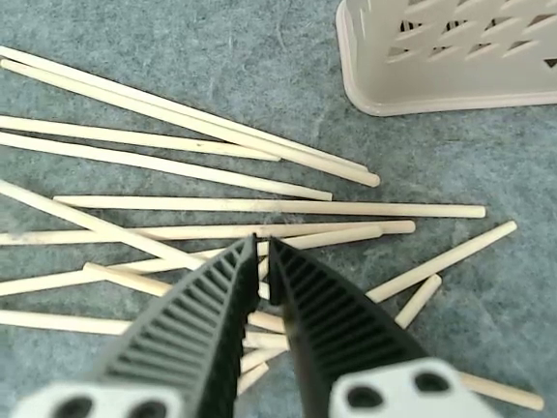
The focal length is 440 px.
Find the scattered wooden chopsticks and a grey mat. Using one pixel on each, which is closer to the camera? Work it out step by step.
Scattered wooden chopsticks: at (271, 207), depth: about 20.0 cm
Grey mat: at (145, 11), depth: about 23.2 cm
Compare the depths: 20.0 < 23.2
Answer: scattered wooden chopsticks
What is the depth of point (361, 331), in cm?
9.2
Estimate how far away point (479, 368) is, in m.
0.18
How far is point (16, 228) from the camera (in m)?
0.20
